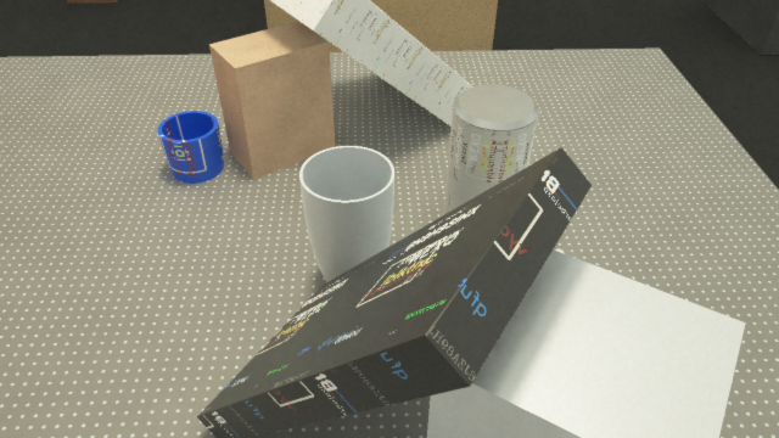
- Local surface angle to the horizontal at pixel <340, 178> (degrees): 88
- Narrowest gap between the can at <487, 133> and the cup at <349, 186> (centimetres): 6
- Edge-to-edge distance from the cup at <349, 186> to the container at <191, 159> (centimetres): 15
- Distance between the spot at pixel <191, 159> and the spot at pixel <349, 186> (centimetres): 18
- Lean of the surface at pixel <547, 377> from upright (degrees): 90
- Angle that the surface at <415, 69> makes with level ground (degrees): 90
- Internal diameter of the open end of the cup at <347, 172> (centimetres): 6
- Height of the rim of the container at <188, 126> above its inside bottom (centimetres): 5
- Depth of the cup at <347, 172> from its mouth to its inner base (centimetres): 10
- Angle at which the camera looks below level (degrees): 41
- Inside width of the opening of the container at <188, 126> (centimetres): 5
